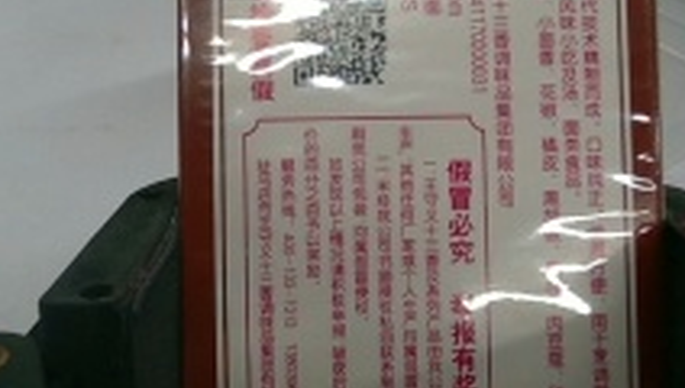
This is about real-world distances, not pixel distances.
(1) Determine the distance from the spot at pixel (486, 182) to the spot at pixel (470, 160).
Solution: Estimated: 0.3 cm.
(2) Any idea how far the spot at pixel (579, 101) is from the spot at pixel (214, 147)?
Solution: My estimate is 4.0 cm.
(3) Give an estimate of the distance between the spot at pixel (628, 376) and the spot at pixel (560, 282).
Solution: About 1.3 cm apart.
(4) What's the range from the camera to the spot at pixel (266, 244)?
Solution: Estimated at 7.6 cm.
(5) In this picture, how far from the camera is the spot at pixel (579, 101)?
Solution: Its depth is about 7.7 cm.
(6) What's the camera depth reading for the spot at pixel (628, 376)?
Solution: Depth: 7.8 cm.
